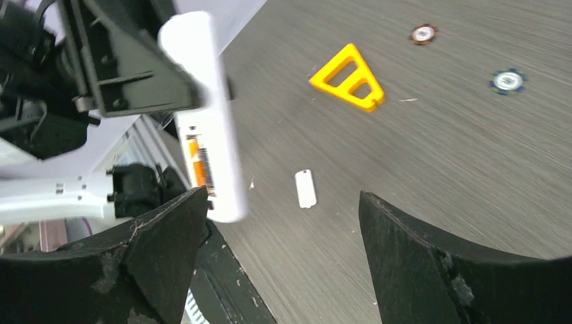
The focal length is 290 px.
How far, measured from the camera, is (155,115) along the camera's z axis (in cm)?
57.3

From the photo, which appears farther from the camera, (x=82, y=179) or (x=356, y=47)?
(x=356, y=47)

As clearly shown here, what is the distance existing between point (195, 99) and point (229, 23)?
2.021 ft

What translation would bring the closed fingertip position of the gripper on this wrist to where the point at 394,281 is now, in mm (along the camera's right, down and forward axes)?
(40, 24, -49)

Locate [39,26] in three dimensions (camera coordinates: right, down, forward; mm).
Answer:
(-204, -112, 238)

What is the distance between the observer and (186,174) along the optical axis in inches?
23.67

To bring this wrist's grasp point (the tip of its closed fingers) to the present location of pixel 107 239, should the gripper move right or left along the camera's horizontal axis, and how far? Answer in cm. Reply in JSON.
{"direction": "left", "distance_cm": 4.7}

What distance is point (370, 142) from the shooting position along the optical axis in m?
0.447

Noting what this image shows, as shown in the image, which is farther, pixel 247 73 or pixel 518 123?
pixel 247 73

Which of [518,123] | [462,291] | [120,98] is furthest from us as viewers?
[518,123]

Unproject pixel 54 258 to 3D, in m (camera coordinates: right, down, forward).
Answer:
(-0.044, 0.018, 0.054)

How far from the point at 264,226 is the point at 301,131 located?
0.571ft

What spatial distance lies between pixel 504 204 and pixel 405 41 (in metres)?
0.289

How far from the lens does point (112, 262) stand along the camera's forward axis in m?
0.070

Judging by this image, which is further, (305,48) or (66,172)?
(66,172)

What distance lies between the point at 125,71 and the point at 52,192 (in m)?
0.322

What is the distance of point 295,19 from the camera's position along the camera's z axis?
0.607m

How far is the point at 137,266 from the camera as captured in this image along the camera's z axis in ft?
0.268

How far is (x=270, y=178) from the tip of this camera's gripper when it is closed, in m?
0.360

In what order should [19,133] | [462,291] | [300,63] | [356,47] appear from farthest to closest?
[300,63]
[356,47]
[19,133]
[462,291]

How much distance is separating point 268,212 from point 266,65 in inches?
12.11

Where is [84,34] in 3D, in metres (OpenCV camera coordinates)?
(-0.134, -0.085, 0.190)

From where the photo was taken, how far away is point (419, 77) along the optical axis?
1.464 feet

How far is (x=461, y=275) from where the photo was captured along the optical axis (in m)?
0.062

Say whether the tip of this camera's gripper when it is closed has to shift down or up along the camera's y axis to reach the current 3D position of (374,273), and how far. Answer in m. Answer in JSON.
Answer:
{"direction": "down", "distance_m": 0.030}

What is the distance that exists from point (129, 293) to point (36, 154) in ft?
1.052

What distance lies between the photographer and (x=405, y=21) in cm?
48.8
